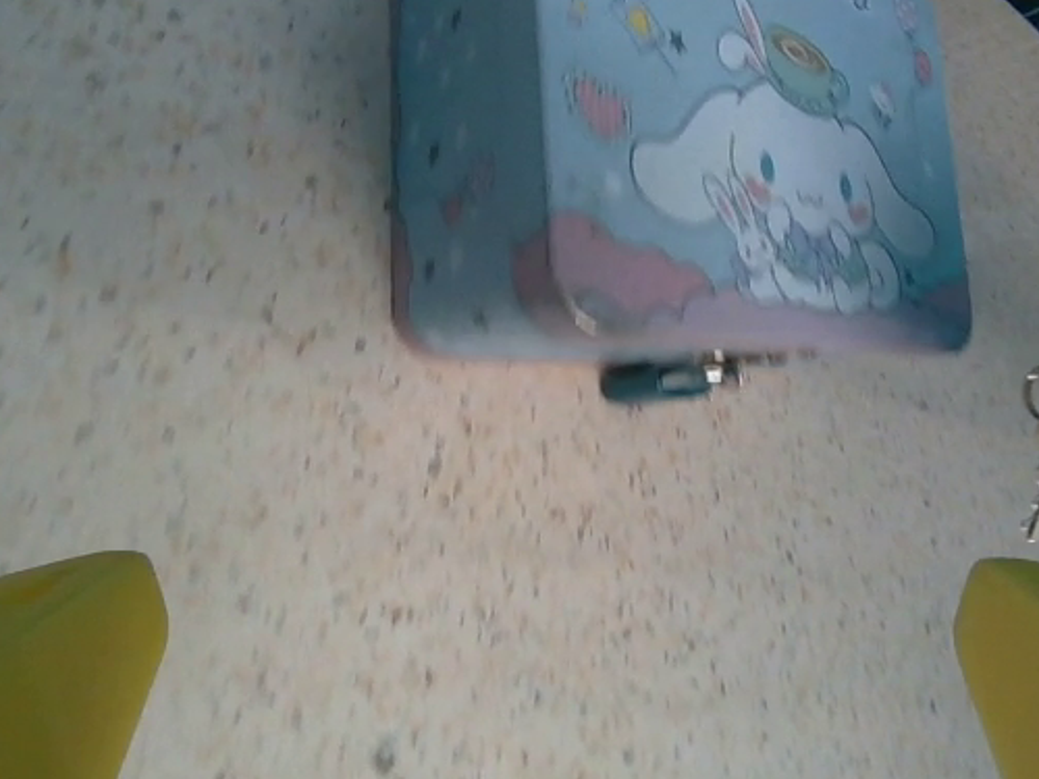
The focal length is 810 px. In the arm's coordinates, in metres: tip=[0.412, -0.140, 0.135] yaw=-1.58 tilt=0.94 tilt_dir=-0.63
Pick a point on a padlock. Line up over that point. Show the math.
Padlock: at (668, 379)
Going straight down, the gripper lands at: (231, 545)
Offset right in the picture ≈ 0.113 m
Offset up in the picture ≈ 0.046 m
Picture right, in the arm's axes = (cos(yaw), sin(yaw)) = (cos(-1.58), sin(-1.58)) = (-0.009, -1.000)
Picture up, in the arm's axes = (-sin(yaw), cos(yaw)) = (1.000, -0.009)
Move = offset right × picture right + offset up × picture up = 0.113 × (-0.009, -1.000) + 0.046 × (1.000, -0.009) = (0.045, -0.113) m
Goal = tip + move = (0.412, -0.140) + (0.045, -0.113) = (0.457, -0.253) m
Length of the move = √(0.045² + (-0.113)²) = 0.122 m
Lined up before moving (within 0.02 m)? 0.122 ≥ 0.02, so no
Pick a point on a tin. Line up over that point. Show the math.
Tin: at (713, 115)
Going straight down, the gripper lands at: (231, 545)
Offset right in the picture ≈ 0.083 m
Offset up in the picture ≈ 0.103 m
Picture right, in the arm's axes = (cos(yaw), sin(yaw)) = (cos(-1.58), sin(-1.58)) = (-0.009, -1.000)
Picture up, in the arm's axes = (-sin(yaw), cos(yaw)) = (1.000, -0.009)
Move = offset right × picture right + offset up × picture up = 0.083 × (-0.009, -1.000) + 0.103 × (1.000, -0.009) = (0.102, -0.084) m
Goal = tip + move = (0.412, -0.140) + (0.102, -0.084) = (0.514, -0.224) m
Length of the move = √(0.102² + (-0.084)²) = 0.132 m
Lined up before moving (within 0.02 m)? 0.132 ≥ 0.02, so no
